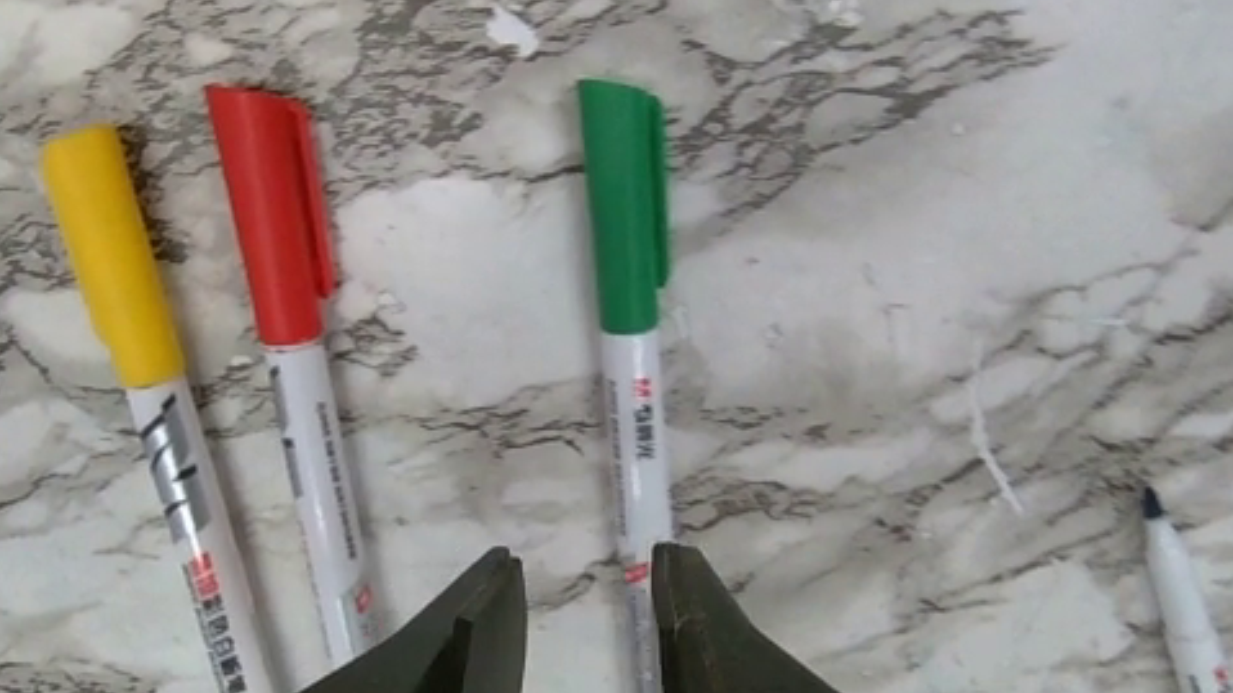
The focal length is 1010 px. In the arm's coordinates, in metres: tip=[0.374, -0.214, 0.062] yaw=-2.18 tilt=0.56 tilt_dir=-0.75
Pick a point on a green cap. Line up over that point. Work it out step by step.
Green cap: at (621, 119)
Going straight down, the gripper lands at: (574, 464)
Offset right in the image ≈ 0.008 m
Offset up in the image ≈ 0.062 m
Image right, in the arm's axes = (cos(yaw), sin(yaw)) = (cos(-2.18), sin(-2.18)) = (-0.572, -0.820)
Image up, in the arm's axes = (-sin(yaw), cos(yaw)) = (0.820, -0.572)
Move = offset right × image right + offset up × image up = 0.008 × (-0.572, -0.820) + 0.062 × (0.820, -0.572) = (0.046, -0.042) m
New position = tip + move = (0.374, -0.214) + (0.046, -0.042) = (0.420, -0.256) m
Length of the move = √(0.046² + (-0.042)²) = 0.062 m
Lined up before the move (within 0.02 m)? 0.062 ≥ 0.02, so no
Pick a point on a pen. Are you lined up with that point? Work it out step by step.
Pen: at (86, 168)
Going straight down, the gripper lands at: (574, 464)
Offset right in the image ≈ -0.076 m
Offset up in the image ≈ 0.056 m
Image right, in the arm's axes = (cos(yaw), sin(yaw)) = (cos(-2.18), sin(-2.18)) = (-0.572, -0.820)
Image up, in the arm's axes = (-sin(yaw), cos(yaw)) = (0.820, -0.572)
Move = offset right × image right + offset up × image up = -0.076 × (-0.572, -0.820) + 0.056 × (0.820, -0.572) = (0.089, 0.030) m
New position = tip + move = (0.374, -0.214) + (0.089, 0.030) = (0.463, -0.184) m
Length of the move = √(0.089² + 0.030²) = 0.094 m
Lined up (within 0.02 m)? 0.094 ≥ 0.02, so no
